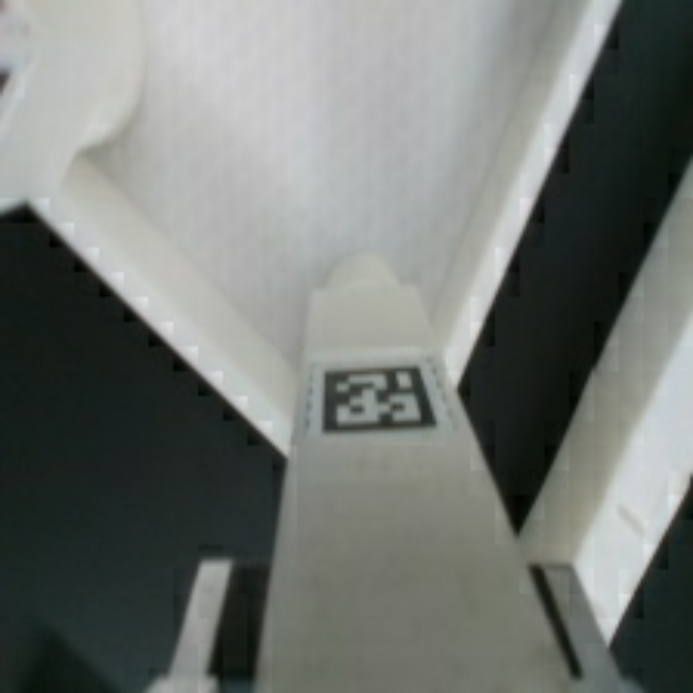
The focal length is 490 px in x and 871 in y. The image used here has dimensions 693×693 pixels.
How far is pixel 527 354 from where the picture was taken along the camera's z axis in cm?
17.4

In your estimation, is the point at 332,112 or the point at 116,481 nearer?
the point at 332,112

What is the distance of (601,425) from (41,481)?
0.202 metres

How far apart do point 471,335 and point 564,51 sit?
0.051 metres

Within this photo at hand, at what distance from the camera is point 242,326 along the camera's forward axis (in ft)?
0.552

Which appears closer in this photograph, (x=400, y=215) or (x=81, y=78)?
(x=81, y=78)

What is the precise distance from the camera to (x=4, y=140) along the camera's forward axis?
105mm

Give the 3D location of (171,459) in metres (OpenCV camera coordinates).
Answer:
(-0.067, 0.025, 0.184)

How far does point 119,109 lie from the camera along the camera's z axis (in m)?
0.147

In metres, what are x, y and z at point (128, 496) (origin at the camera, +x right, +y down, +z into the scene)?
(-0.085, 0.033, 0.187)

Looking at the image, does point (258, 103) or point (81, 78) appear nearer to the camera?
point (81, 78)

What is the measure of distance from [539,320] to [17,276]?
7.28 inches

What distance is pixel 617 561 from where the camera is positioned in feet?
0.497

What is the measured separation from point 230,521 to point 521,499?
0.110 metres

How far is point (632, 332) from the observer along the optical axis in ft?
0.525

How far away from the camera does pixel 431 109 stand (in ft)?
0.525

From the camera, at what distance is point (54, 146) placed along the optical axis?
0.412ft
